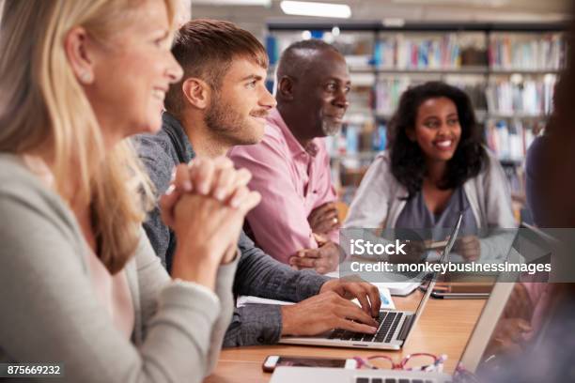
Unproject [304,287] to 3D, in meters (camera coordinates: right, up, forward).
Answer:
(0.04, -0.24, 1.56)

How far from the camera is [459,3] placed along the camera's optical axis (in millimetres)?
6250

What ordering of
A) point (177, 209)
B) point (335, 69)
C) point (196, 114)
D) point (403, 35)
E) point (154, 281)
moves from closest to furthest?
point (177, 209) < point (154, 281) < point (196, 114) < point (335, 69) < point (403, 35)

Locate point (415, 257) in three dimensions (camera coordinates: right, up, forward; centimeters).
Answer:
(40, -20, 197)

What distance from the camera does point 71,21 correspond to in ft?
2.57

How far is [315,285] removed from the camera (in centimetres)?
155

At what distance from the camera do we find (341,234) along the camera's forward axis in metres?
2.46

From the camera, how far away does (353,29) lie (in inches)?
255

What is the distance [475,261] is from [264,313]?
0.92m

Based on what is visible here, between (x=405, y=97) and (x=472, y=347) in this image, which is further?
(x=405, y=97)

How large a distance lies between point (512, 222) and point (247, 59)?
1469 mm

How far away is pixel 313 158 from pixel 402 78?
12.8 feet

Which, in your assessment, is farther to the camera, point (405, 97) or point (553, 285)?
point (405, 97)

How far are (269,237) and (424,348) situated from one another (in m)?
0.95

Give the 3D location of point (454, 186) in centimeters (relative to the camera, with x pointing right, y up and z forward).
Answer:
(71, 2, 271)

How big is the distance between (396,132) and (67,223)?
2285 mm

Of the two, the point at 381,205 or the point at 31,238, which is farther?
the point at 381,205

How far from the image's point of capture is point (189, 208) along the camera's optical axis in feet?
2.82

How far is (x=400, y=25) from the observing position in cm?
637

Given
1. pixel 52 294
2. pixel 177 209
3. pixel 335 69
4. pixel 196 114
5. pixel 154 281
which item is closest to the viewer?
pixel 52 294

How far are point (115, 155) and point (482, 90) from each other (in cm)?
568

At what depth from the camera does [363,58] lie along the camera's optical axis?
20.7 feet

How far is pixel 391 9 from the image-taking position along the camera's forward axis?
6.58m
